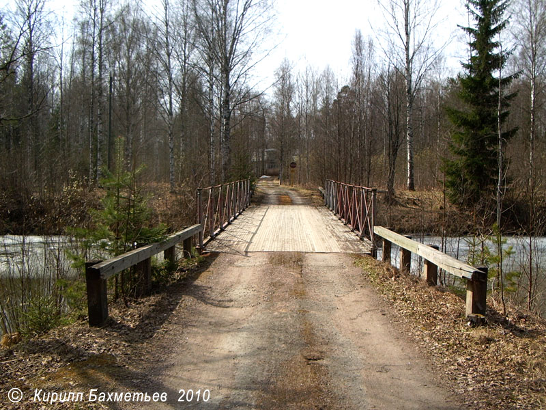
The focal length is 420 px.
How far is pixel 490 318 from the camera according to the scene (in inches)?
173

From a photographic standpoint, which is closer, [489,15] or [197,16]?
[489,15]

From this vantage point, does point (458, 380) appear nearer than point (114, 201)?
Yes

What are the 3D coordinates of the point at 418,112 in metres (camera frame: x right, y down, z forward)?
(13.75, -8.73, 39.91)

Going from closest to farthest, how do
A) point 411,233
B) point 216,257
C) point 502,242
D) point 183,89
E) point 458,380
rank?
point 458,380, point 502,242, point 216,257, point 411,233, point 183,89

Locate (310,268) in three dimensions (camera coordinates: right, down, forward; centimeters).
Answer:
(61, 105, 694)

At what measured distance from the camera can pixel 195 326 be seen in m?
4.44

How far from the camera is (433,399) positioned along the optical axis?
294cm

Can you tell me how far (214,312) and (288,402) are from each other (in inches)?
86.2

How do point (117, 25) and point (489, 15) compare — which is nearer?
point (489, 15)

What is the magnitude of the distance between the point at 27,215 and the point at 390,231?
783 centimetres

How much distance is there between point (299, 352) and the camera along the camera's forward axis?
3.75 m

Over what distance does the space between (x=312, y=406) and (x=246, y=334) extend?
1464 mm

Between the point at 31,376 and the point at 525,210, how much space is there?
59.3ft

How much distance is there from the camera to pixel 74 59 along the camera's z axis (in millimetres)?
32094

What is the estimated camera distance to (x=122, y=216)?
209 inches

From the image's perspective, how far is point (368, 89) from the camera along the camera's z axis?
779 inches

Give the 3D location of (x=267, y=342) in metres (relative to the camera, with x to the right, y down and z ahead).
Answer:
(-0.05, 1.29, 3.99)

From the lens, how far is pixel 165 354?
3725 mm

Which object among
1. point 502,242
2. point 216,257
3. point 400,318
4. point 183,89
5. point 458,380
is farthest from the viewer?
point 183,89

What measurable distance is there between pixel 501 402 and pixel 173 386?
2315 millimetres

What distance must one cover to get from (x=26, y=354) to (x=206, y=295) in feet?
7.46

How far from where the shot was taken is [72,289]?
537cm
